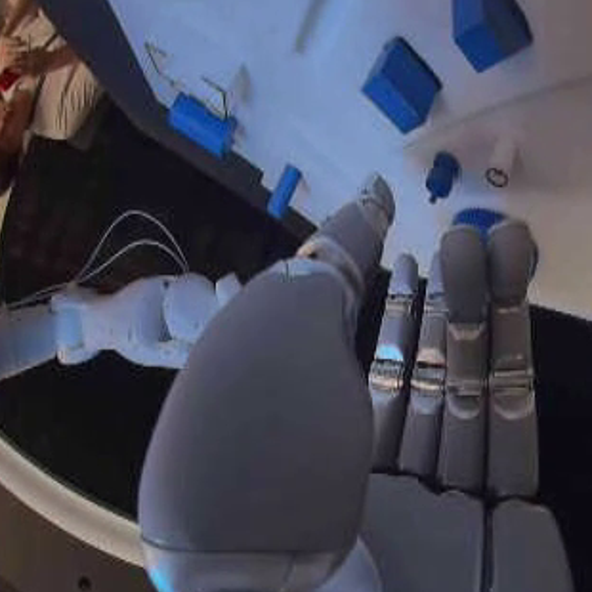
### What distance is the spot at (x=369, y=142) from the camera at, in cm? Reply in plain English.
From the lens, the spot at (x=369, y=142) is about 13.4 cm away.

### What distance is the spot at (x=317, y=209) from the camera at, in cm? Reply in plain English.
From the lens, the spot at (x=317, y=209) is about 28.2 cm away.

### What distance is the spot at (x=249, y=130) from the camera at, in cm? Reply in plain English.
From the lens, the spot at (x=249, y=130) is about 22.8 cm away.

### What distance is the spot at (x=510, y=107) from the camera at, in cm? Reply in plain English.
From the lens, the spot at (x=510, y=107) is about 5.9 cm away.

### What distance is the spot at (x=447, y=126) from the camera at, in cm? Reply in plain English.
From the lens, the spot at (x=447, y=126) is about 8.6 cm away.

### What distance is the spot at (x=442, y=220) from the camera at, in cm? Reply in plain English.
From the lens, the spot at (x=442, y=220) is about 15.7 cm away.

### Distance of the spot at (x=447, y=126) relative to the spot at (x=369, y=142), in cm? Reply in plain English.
The straight-line distance between the spot at (x=369, y=142) and the spot at (x=447, y=126) is 5.4 cm.

